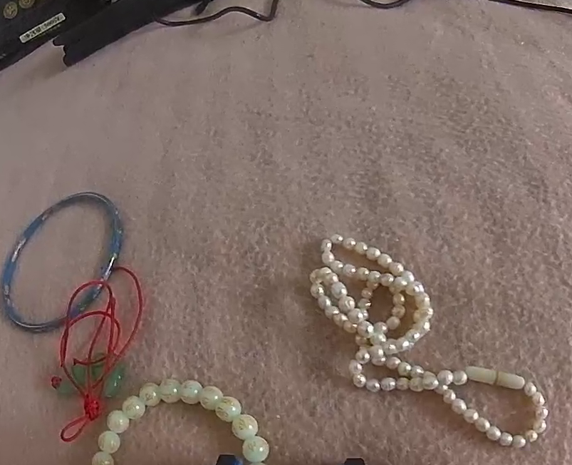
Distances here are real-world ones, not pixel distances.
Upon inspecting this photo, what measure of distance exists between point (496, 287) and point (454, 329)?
0.070 ft

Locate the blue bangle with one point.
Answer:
(63, 260)

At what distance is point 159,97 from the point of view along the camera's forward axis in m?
0.231

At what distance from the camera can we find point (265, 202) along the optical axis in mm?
169

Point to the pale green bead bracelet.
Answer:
[180, 456]

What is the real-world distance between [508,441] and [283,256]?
0.313 ft

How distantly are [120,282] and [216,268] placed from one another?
0.041m

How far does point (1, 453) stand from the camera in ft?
0.444

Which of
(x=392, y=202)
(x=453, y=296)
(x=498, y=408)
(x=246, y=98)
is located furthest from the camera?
(x=246, y=98)

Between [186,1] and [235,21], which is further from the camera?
[186,1]

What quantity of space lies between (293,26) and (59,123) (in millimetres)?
152

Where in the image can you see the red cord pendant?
[98, 349]

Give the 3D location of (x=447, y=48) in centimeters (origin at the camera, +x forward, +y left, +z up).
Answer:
(20.7, -8.2, 10.2)

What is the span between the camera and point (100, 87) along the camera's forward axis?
0.847ft

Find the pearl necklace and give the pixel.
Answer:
[412,342]

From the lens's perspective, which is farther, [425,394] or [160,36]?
[160,36]

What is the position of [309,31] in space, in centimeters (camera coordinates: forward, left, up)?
(23.7, -1.3, 11.9)

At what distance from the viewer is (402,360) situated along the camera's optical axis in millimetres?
125

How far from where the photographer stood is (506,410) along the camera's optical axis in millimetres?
109

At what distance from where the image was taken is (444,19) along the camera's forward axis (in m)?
0.225

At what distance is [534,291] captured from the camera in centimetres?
12.7
